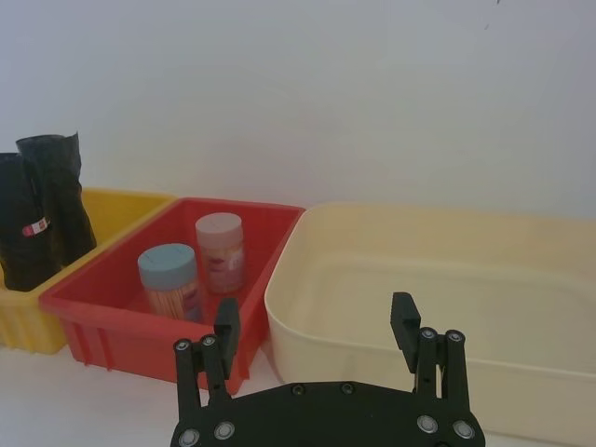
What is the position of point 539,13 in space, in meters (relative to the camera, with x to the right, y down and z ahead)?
(0.262, -0.227, 0.395)

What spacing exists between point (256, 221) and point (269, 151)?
4.33 inches

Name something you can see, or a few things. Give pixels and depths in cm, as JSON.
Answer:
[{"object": "garbage bag", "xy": [39, 223], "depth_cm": 37.1}]

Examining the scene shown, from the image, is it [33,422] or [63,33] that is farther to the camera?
[63,33]

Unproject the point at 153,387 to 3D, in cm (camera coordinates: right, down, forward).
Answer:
(-12.1, 13.7, 30.4)

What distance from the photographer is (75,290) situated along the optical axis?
328 millimetres

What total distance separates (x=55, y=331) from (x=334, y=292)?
0.913ft

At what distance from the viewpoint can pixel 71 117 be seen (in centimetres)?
57.3

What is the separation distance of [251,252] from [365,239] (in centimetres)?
15.2

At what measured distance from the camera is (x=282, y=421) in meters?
0.10

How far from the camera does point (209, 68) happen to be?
49.3 centimetres

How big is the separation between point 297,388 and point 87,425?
0.813ft

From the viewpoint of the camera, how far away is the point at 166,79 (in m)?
0.51

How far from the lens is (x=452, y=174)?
485mm

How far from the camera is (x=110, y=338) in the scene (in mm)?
296

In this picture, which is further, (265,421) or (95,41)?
(95,41)

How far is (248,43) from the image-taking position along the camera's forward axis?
1.540 ft

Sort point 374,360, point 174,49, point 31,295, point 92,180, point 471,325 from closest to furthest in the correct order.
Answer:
1. point 374,360
2. point 31,295
3. point 471,325
4. point 174,49
5. point 92,180
